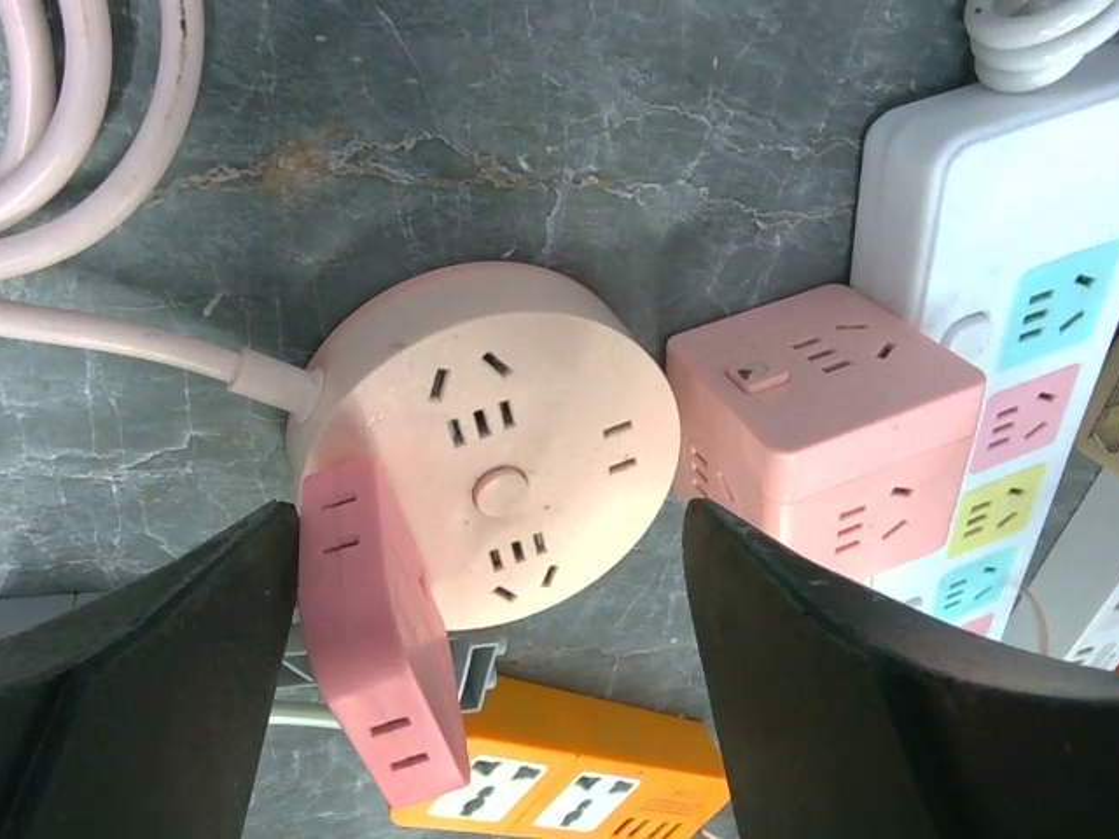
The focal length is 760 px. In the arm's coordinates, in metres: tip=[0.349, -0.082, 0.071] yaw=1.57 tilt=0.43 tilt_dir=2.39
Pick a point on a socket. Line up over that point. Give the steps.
Socket: pixel (493, 392)
Where the gripper would land: (446, 429)
Error right in the picture: about 0.011 m
Error up in the picture: about 0.008 m
Picture right, in the arm's axes = (cos(yaw), sin(yaw)) = (cos(1.57), sin(1.57)) = (0.001, 1.000)
Picture up, in the arm's axes = (-sin(yaw), cos(yaw)) = (-1.000, 0.001)
Move = error right * picture right + error up * picture up = 0.011 * (0.001, 1.000) + 0.008 * (-1.000, 0.001) = (-0.008, 0.011) m
Target = tip + move = (0.349, -0.082) + (-0.008, 0.011) = (0.341, -0.071) m
Length of the move = sqrt((-0.008)^2 + 0.011^2) = 0.014 m
Lined up before the move (within 0.02 m)? 0.014 < 0.02, so yes
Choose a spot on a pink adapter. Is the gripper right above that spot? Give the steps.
Pink adapter: pixel (827, 401)
Where the gripper would land: (446, 429)
Error right in the picture: about 0.090 m
Error up in the picture: about 0.001 m
Picture right, in the arm's axes = (cos(yaw), sin(yaw)) = (cos(1.57), sin(1.57)) = (0.001, 1.000)
Picture up, in the arm's axes = (-sin(yaw), cos(yaw)) = (-1.000, 0.001)
Move = error right * picture right + error up * picture up = 0.090 * (0.001, 1.000) + 0.001 * (-1.000, 0.001) = (-0.001, 0.090) m
Target = tip + move = (0.349, -0.082) + (-0.001, 0.090) = (0.348, 0.008) m
Length of the move = sqrt((-0.001)^2 + 0.090^2) = 0.090 m
Lined up (within 0.02 m)? 0.090 >= 0.02, so no
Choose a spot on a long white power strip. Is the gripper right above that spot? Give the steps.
Long white power strip: pixel (1013, 179)
Where the gripper would land: (446, 429)
Error right in the picture: about 0.142 m
Error up in the picture: about 0.047 m
Picture right, in the arm's axes = (cos(yaw), sin(yaw)) = (cos(1.57), sin(1.57)) = (0.001, 1.000)
Picture up, in the arm's axes = (-sin(yaw), cos(yaw)) = (-1.000, 0.001)
Move = error right * picture right + error up * picture up = 0.142 * (0.001, 1.000) + 0.047 * (-1.000, 0.001) = (-0.047, 0.142) m
Target = tip + move = (0.349, -0.082) + (-0.047, 0.142) = (0.302, 0.060) m
Length of the move = sqrt((-0.047)^2 + 0.142^2) = 0.150 m
Lined up (within 0.02 m)? 0.150 >= 0.02, so no
